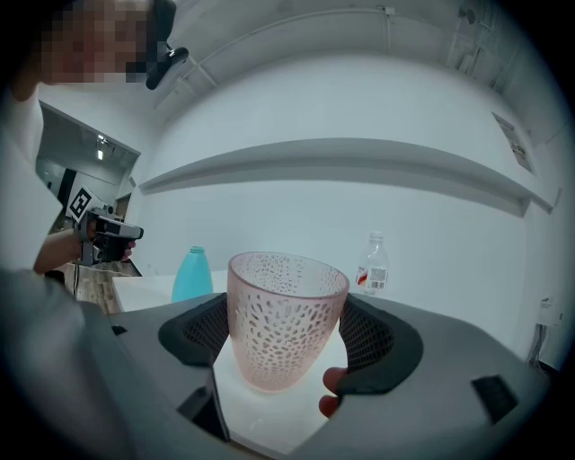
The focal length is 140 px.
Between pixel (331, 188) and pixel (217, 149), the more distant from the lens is pixel (217, 149).
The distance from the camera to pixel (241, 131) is 84.6 cm.
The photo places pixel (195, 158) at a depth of 101.4 cm.
